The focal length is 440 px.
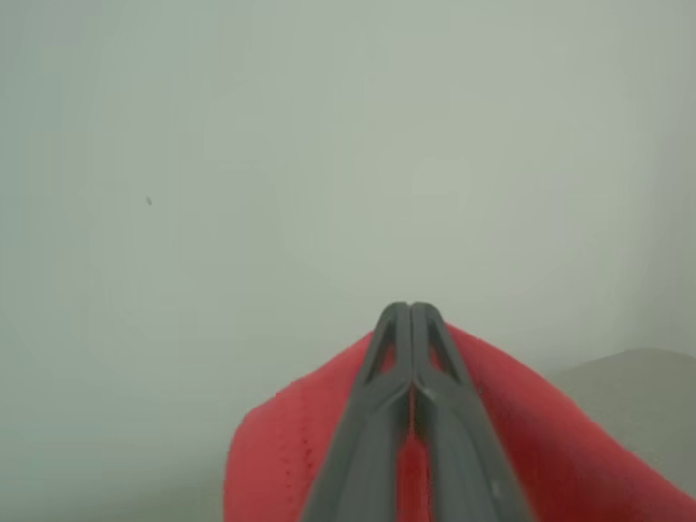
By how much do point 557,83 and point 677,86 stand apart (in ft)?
0.892

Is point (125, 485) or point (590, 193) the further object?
point (590, 193)

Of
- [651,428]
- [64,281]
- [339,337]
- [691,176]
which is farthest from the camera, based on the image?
[691,176]

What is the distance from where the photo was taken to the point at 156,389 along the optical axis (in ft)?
1.783

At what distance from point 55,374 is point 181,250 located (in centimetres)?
19.5

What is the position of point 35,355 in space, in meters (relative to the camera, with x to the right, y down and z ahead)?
(-0.339, 0.104, 0.497)

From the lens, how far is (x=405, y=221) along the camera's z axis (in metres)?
0.608

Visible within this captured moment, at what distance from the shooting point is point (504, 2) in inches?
23.24

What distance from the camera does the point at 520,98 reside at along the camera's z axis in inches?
24.74

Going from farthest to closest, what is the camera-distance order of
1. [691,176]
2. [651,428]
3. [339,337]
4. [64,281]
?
[691,176], [339,337], [64,281], [651,428]

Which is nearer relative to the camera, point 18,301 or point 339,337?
point 18,301

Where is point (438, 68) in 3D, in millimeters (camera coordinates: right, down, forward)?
(119, -248, 581)

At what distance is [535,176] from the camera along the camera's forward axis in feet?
2.181

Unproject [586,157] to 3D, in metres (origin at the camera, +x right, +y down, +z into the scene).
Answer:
(0.387, -0.168, 0.689)

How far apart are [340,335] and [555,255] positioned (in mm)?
389

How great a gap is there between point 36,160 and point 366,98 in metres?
0.357

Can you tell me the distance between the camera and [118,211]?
1.634ft

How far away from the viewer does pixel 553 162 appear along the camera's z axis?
669mm

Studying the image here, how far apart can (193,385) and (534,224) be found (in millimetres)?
549

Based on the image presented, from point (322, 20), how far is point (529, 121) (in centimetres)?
32.4

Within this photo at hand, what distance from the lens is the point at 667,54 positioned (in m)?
0.698

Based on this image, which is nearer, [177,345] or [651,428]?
[651,428]

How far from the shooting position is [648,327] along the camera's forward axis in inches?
32.52
